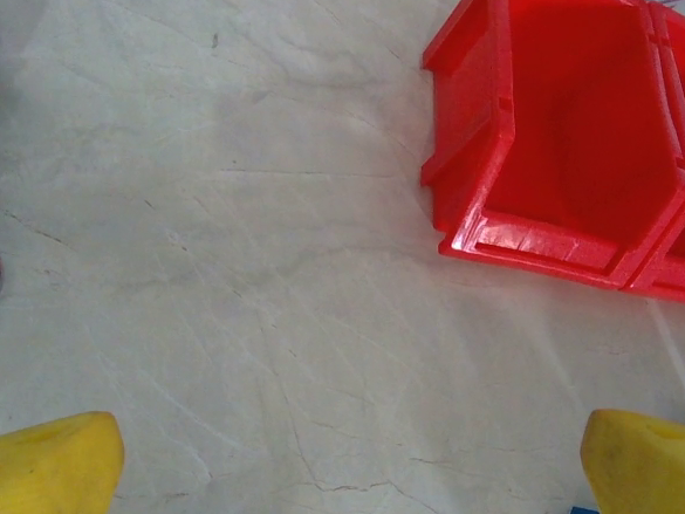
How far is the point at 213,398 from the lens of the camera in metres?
0.200

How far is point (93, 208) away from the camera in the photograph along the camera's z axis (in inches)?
8.23

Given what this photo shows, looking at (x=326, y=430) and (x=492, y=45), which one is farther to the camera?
(x=492, y=45)

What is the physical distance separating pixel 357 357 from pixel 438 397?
49 mm

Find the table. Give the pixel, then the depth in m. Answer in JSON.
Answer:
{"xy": [213, 274], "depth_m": 0.218}

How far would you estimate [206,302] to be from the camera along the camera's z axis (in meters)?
0.213

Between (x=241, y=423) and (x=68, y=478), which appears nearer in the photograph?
(x=68, y=478)

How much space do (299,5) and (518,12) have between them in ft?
0.458

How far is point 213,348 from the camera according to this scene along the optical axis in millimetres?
207

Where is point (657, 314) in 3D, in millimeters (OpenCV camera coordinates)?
(219, 40, 313)

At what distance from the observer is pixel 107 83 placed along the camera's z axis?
0.231 metres

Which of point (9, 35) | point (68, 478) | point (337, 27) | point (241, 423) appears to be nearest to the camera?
point (68, 478)

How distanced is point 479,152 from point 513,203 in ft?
0.289

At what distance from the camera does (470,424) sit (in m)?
0.238

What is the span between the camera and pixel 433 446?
0.227 meters

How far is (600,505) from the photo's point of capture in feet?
0.287

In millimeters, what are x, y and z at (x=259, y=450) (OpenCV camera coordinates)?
(-36, 85, 200)

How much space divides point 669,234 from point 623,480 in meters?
0.208
